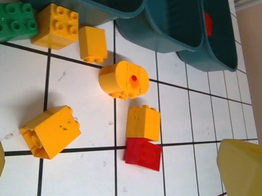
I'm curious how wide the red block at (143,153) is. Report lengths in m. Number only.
0.033
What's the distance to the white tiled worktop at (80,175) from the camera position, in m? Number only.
0.243
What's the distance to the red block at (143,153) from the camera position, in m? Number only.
0.283
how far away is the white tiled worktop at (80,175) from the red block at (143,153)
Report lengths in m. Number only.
0.084
